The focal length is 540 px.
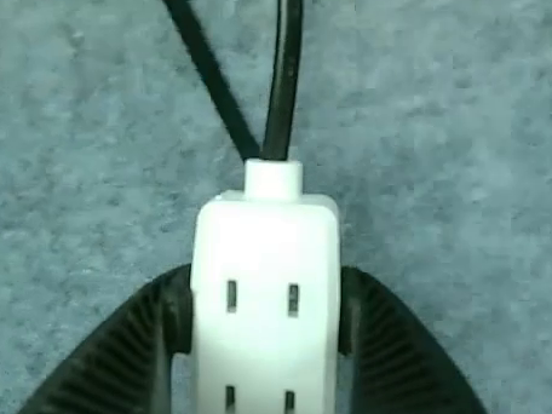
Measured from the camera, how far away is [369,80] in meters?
0.137

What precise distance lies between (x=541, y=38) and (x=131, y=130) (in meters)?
0.105

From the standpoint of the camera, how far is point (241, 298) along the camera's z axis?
0.107m

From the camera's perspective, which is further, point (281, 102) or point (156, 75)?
point (156, 75)

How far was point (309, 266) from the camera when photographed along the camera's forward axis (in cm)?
10.5

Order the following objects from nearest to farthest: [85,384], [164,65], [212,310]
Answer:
[85,384]
[212,310]
[164,65]

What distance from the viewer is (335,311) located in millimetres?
107

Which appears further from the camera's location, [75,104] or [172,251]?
[172,251]

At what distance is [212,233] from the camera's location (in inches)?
4.27

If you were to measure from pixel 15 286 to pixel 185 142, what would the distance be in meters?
0.070

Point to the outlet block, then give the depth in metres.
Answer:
(265, 344), 0.107 metres

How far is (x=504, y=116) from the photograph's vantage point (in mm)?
141

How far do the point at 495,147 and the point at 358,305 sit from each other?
0.065m

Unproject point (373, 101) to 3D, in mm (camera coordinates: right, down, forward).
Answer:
(25, -27, 139)

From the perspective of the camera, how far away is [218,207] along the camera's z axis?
10.8 centimetres

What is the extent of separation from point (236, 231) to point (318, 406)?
0.036m

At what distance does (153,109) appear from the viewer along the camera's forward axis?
139 mm

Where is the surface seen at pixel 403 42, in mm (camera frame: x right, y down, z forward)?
(31, -40, 133)
